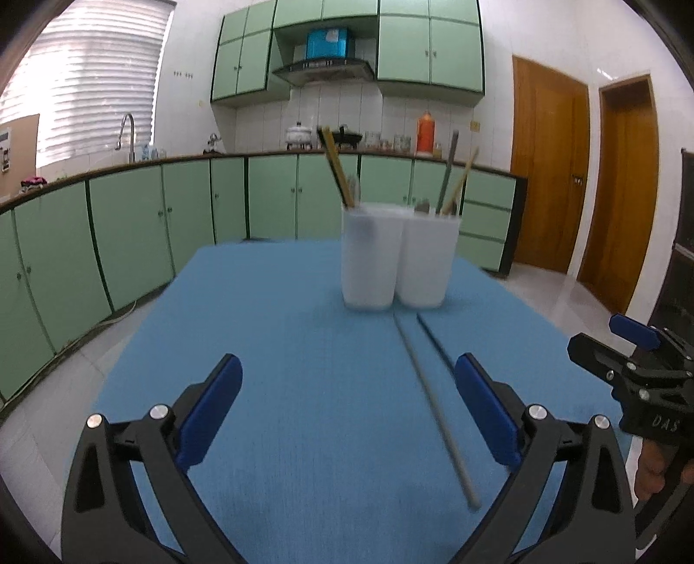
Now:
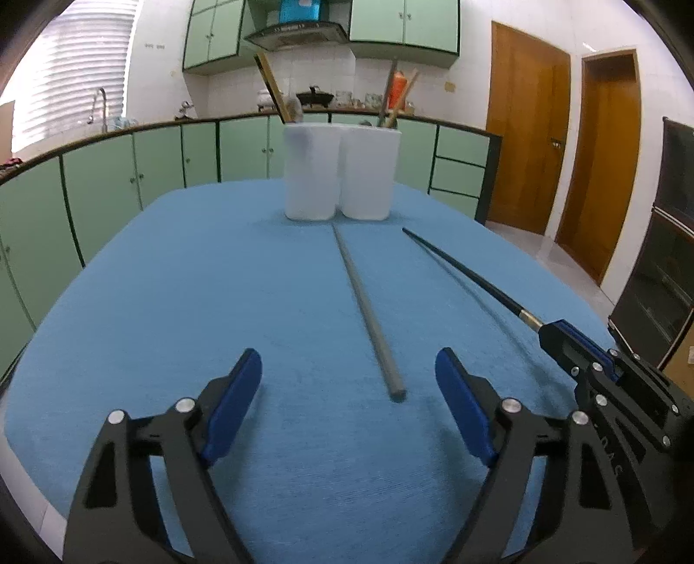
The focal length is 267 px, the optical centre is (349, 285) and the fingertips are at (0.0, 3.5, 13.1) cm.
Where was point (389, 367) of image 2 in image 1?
[467, 482]
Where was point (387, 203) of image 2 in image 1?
[443, 289]
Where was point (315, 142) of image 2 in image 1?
[379, 233]
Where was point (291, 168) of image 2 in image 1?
[353, 255]
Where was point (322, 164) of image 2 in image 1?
[385, 255]
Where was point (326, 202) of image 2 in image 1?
[386, 290]
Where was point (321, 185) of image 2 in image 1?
[382, 275]
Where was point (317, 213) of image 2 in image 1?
[377, 301]
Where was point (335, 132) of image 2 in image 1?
[398, 223]
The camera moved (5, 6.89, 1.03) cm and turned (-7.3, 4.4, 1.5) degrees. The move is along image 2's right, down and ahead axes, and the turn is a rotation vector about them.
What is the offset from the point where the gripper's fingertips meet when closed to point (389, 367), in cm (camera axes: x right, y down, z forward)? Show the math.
Match in image 1: (467, 482)
Lens distortion: too large to triangulate
Depth ≈ 13.9 cm
Right of the camera ≈ 2.2 cm
Down from the camera ≈ 4.5 cm
From the fingertips = (right, down, depth) − fingertips = (2.2, 4.5, 13.9) − (0.0, 3.5, 13.1) = (2.2, 1.0, 0.8) cm
Would closing now pinch that exact spot? maybe
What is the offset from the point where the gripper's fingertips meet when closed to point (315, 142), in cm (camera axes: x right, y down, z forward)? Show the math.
Match in image 1: (379, 233)
Lens distortion: too large to triangulate
Depth ≈ 28.1 cm
Right of the camera ≈ -3.9 cm
Down from the camera ≈ -16.8 cm
From the fingertips = (right, down, depth) − fingertips = (-3.9, -16.8, 28.1) − (0.0, 3.5, 13.1) = (-3.9, -20.3, 15.0) cm
Would closing now pinch that exact spot? no
